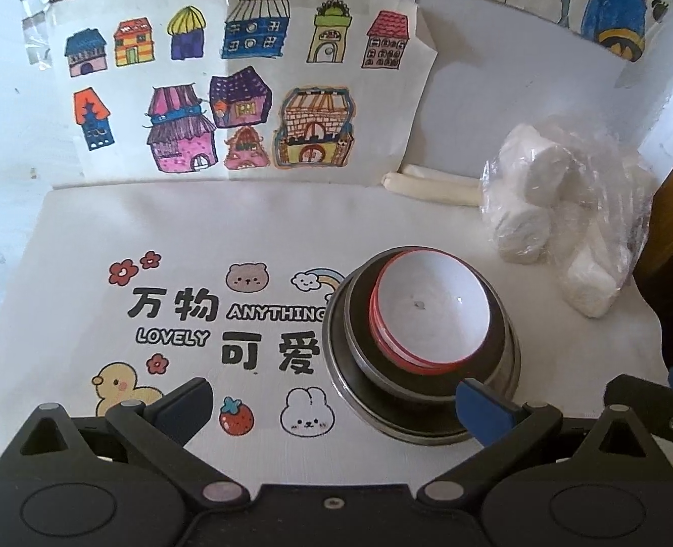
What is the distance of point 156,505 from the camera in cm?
5.0

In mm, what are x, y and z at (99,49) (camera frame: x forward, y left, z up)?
(267, 230, 223)

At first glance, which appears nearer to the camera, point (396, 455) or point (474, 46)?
point (396, 455)

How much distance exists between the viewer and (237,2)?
26.0 cm

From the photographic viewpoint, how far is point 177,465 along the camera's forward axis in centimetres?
6.4

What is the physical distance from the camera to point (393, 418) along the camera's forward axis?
0.835 ft

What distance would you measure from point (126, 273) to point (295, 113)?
238mm

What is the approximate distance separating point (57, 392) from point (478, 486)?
345 millimetres

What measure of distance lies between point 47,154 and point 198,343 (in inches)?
12.68

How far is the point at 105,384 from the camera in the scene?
270 millimetres

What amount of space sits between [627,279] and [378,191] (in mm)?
303

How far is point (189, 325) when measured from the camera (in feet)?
1.032

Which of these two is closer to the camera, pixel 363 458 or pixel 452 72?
pixel 363 458

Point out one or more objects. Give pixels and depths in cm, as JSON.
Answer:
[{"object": "steel plate", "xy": [381, 416], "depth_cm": 25.4}, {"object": "steel bowl", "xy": [363, 348], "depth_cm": 25.3}, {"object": "printed tablecloth", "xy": [179, 247], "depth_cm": 36.3}, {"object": "red-rimmed white bowl", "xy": [431, 310], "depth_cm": 29.4}]

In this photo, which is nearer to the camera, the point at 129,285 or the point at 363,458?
the point at 363,458

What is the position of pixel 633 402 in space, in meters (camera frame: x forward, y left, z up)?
(0.111, -0.121, -0.050)

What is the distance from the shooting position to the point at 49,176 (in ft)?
1.240

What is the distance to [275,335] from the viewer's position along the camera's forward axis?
1.049 ft
